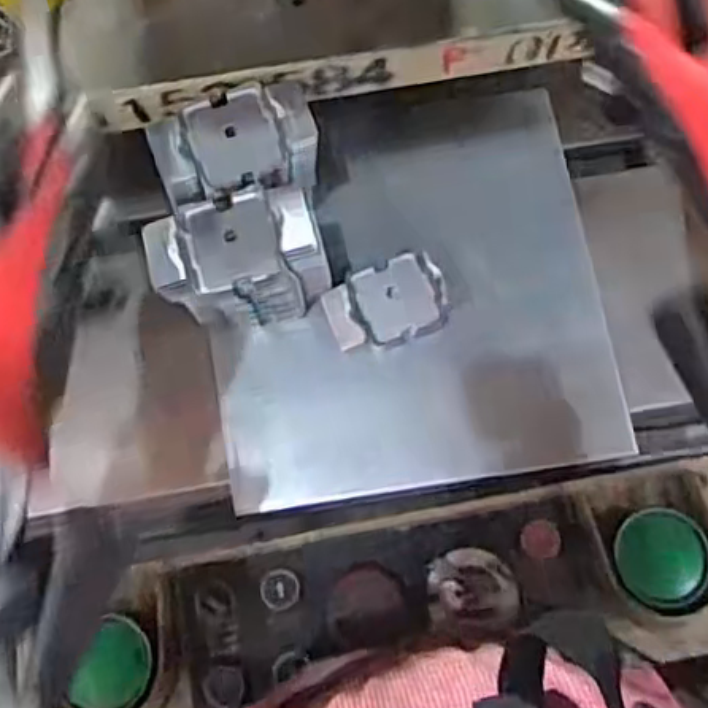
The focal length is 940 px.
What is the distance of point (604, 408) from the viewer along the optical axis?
2.059 ft

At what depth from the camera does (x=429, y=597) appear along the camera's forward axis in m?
0.727

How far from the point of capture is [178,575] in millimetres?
728

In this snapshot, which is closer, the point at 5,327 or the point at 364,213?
the point at 5,327

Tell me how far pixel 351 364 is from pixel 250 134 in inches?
6.95

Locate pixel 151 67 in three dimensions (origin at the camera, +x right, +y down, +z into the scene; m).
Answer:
(-0.119, -0.169, 0.542)

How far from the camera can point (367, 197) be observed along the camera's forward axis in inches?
26.30

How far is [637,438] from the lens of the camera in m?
0.630

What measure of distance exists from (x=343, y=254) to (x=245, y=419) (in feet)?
0.427

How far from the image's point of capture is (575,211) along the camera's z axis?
0.637 meters

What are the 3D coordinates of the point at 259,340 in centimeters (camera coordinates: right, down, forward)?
(-6.4, -0.9, 63.3)

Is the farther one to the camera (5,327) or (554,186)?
(554,186)

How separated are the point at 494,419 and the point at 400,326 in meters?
0.090

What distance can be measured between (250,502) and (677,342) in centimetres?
30.3

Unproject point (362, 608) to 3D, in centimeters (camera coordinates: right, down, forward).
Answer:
(0.6, 18.5, 69.7)

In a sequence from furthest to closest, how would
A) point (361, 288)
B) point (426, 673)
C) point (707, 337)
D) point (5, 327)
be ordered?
point (361, 288) → point (426, 673) → point (707, 337) → point (5, 327)

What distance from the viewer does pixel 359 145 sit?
0.663 meters

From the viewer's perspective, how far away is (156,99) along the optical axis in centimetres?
54.5

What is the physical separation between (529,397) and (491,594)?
172 mm

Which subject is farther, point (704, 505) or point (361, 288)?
point (704, 505)

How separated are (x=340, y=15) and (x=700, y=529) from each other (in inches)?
18.09

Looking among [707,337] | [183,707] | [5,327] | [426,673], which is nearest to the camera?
[5,327]

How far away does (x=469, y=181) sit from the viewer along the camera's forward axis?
0.655 metres
